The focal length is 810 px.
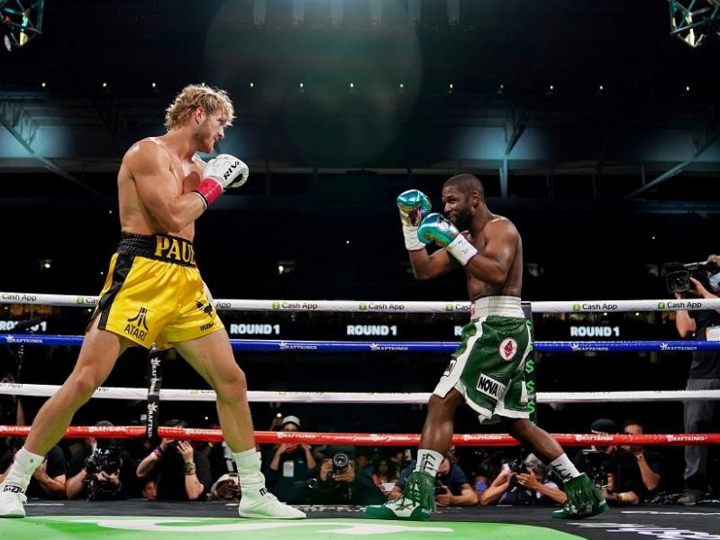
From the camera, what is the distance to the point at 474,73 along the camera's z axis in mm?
12713

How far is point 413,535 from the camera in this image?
2316 millimetres

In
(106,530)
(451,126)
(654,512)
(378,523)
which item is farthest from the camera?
(451,126)

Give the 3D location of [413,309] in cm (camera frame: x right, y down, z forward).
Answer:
(29, 22, 454)

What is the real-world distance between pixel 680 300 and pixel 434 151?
34.0ft

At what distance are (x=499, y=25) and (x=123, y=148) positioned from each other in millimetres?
6673

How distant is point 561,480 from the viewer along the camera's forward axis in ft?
10.8

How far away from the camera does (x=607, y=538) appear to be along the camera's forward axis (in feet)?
7.69

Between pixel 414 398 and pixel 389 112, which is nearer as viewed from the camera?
pixel 414 398

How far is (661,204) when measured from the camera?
14.6 metres

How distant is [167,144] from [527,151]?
1218cm

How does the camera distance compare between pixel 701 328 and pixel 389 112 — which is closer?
pixel 701 328

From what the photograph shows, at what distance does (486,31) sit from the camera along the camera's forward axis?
11830 millimetres

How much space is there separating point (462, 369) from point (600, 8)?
9.49m

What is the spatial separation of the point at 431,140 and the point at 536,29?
337 cm

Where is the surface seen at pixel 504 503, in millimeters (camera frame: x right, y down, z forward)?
(943, 1527, 5412)

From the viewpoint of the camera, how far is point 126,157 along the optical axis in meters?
2.92

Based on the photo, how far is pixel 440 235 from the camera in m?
3.17

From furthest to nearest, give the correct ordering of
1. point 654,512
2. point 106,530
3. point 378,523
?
point 654,512 > point 378,523 > point 106,530

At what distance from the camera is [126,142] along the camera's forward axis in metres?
13.9

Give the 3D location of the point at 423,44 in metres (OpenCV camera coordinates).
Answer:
(0.97, -3.40, 12.19)

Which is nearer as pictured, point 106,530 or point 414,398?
point 106,530

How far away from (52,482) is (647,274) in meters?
12.4
